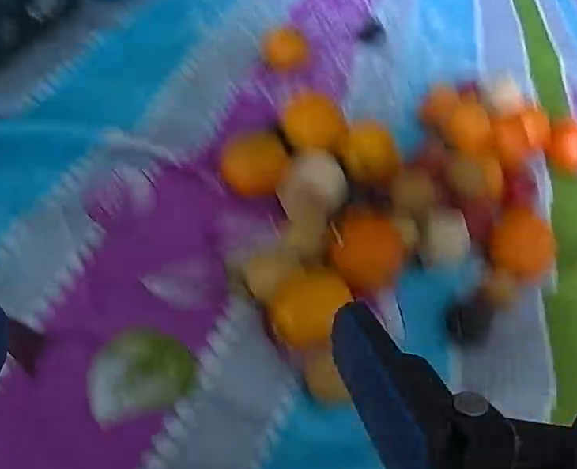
**Question:** 7 inches: is the point at (575, 221) farther than that from the camera? Format: JSON
**Answer:** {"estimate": true}

**Question:** Give the depth of the point at (132, 54) relative to the camera. [inches] Format: JSON
**Answer:** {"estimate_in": 12.1}

**Question:** distance from camera to the point at (477, 325)? [inches] Format: JSON
**Answer:** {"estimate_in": 8.9}

**Question:** Compared with the point at (415, 161), is the point at (560, 24) closer to the camera? Format: JSON
**Answer:** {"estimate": false}

**Question:** I need the actual distance from the point at (132, 54) to the point at (224, 4), not the on-screen one. [inches] Format: JSON
**Answer:** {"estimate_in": 4.4}

**Question:** the depth at the point at (139, 287)? [inches] Format: JSON
**Answer:** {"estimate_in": 8.2}

**Question:** Distance of the point at (224, 4) from the lens? [inches] Format: JSON
**Answer:** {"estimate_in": 14.7}

